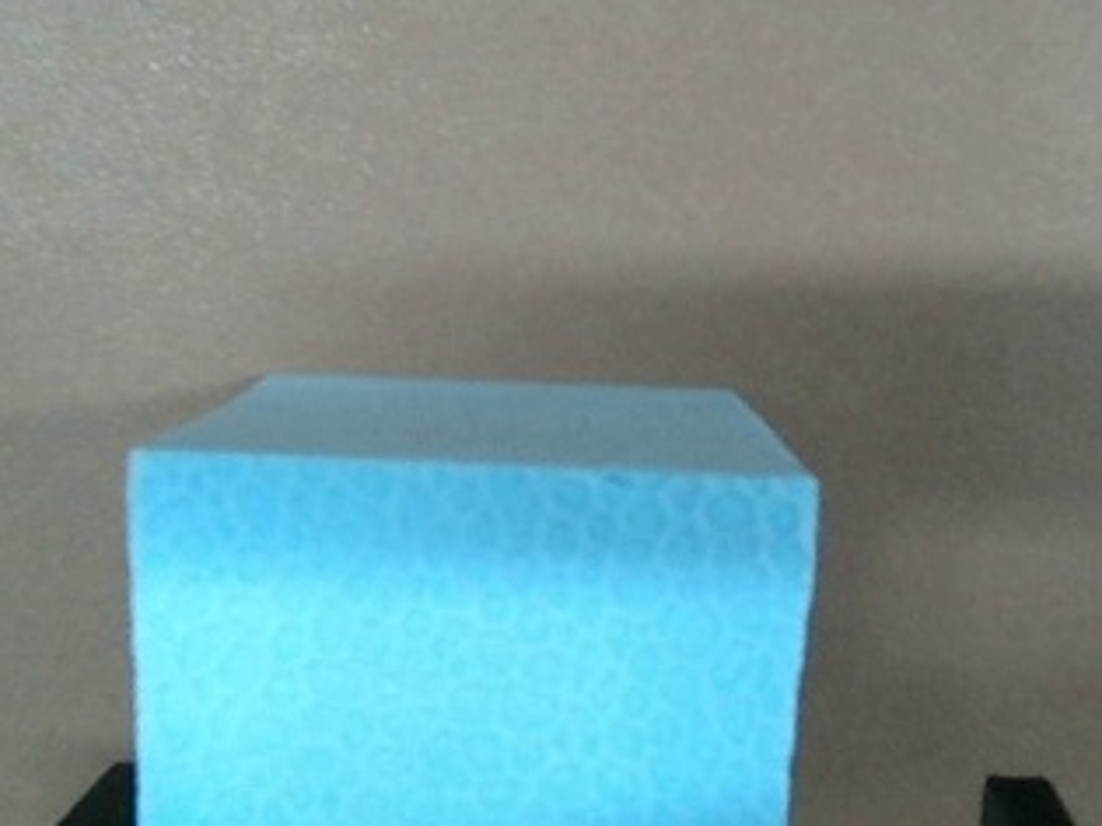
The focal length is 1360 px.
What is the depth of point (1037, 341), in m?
0.181
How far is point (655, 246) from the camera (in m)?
0.175
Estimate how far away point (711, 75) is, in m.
0.174
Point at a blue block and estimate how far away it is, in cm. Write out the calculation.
Position in the image: (467, 642)
Endpoints: (138, 745), (792, 745)
Span in the image = 792 - 138 = 654 px
Real span: about 5.5 cm
Distance = focal length * real span / span in the image = 1360 * 5.5 / 654 = 11.4 cm
